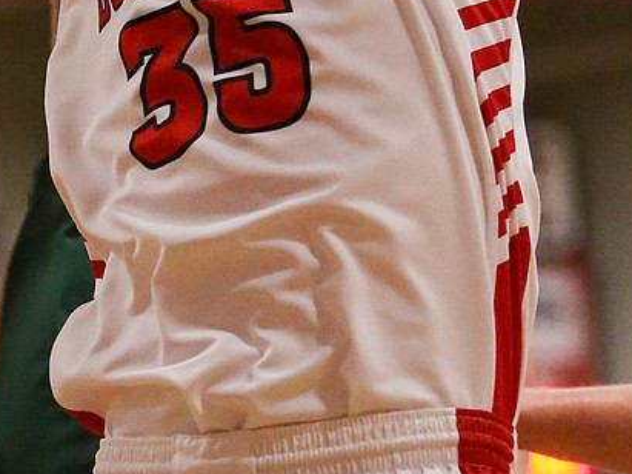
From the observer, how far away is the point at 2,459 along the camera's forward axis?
6358 millimetres

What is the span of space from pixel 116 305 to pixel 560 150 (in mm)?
24348

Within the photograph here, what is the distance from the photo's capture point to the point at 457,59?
469 cm

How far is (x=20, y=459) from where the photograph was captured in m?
6.28

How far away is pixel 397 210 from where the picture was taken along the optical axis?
4.52 m

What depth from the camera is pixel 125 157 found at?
189 inches

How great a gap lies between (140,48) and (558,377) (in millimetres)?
22699

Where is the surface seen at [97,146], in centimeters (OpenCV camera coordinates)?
(-24, -10, 488)

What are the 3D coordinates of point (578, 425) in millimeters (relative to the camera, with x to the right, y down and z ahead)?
(316, 226, 5445)

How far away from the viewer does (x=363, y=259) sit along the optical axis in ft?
14.7

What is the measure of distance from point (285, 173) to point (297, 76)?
0.13m

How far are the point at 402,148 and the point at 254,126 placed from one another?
0.53 feet

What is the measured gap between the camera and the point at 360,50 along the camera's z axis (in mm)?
4632

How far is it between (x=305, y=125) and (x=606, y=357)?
972 inches

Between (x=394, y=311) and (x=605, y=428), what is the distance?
1.01 metres

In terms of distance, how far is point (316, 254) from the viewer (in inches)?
178

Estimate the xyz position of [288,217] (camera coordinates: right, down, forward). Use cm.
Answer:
(-3, -2, 451)

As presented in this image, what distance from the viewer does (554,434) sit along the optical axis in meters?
5.46
